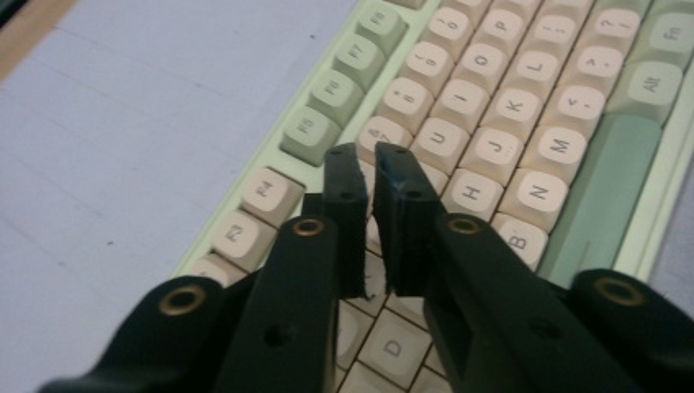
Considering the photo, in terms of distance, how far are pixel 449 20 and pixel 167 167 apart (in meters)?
0.157

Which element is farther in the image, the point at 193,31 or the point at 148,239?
the point at 193,31

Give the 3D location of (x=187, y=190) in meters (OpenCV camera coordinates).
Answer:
(-0.083, -0.003, 0.183)

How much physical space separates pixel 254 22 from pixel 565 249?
20.9 centimetres

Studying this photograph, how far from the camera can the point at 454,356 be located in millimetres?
69

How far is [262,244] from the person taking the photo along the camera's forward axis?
0.126 m

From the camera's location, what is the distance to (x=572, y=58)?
0.135 meters

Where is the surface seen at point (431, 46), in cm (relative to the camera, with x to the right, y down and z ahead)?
(3.3, -6.0, 14.0)

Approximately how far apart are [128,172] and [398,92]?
15.5 cm

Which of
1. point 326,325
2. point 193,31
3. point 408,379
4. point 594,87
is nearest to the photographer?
point 326,325

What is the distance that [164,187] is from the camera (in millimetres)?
187

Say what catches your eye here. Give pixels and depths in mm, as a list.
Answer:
- letter keys (491,105): 132 mm

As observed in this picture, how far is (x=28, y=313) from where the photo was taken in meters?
0.175

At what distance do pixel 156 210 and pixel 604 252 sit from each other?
0.193 metres

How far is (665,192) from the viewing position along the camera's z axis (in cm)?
11.7

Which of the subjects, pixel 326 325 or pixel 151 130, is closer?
pixel 326 325

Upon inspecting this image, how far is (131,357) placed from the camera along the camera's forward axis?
0.165 ft

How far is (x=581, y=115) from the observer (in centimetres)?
12.2
